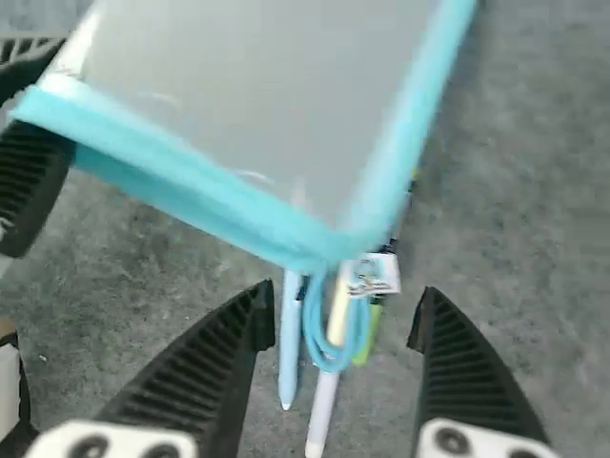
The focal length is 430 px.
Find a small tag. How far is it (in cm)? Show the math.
Pixel: (374, 274)
Edge pixels: (344, 277), (398, 271)
Span in pixels = sqrt((398 - 344)^2 + (277 - 271)^2) = 54 px
Real span: about 3.1 cm
Depth = focal length * real span / span in pixels = 430 * 3.1 / 54 = 24.7 cm
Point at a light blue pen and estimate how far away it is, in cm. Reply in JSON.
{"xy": [291, 298], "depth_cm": 25.2}
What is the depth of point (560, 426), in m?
0.282
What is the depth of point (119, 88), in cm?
17.0
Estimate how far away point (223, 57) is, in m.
0.186
